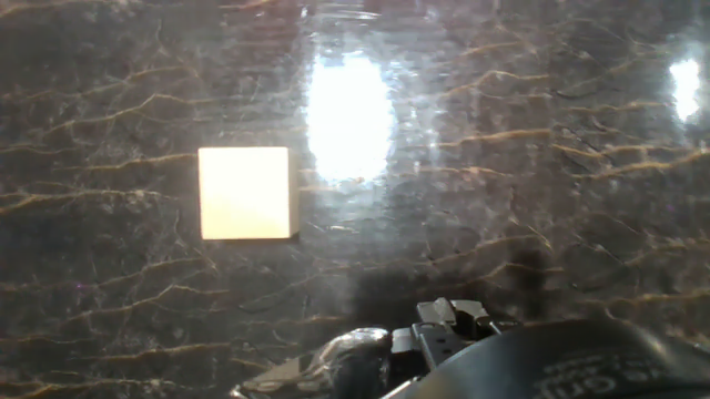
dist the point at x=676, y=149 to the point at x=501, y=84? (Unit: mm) 143 mm.
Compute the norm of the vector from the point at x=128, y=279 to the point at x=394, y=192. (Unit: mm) 217 mm.
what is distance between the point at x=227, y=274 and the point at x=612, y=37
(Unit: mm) 348 mm.
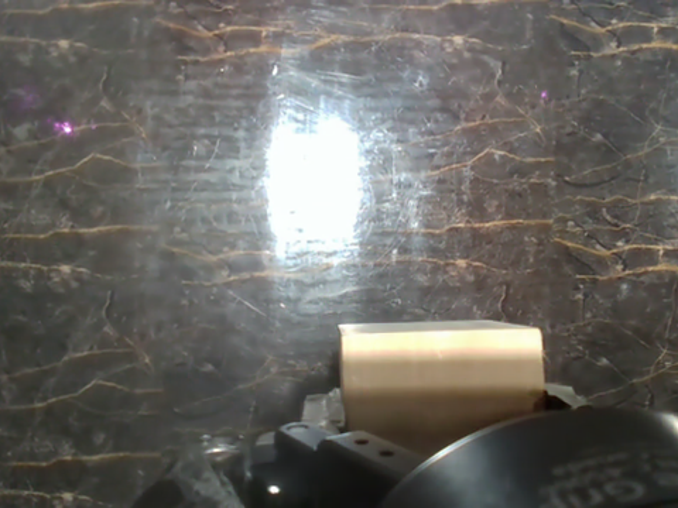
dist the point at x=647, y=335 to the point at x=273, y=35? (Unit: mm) 315 mm.
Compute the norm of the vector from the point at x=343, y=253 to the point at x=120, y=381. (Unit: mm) 168 mm.
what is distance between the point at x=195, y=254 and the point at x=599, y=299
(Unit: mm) 267 mm.
